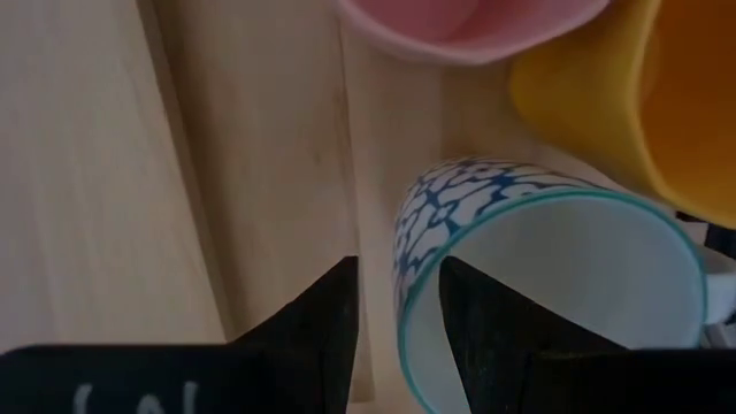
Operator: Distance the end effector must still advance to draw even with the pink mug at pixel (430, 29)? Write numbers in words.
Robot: nine centimetres
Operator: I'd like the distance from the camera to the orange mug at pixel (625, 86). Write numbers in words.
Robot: ten centimetres
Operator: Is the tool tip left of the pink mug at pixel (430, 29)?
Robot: yes
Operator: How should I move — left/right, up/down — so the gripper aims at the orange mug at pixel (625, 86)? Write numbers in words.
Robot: six centimetres right; five centimetres up
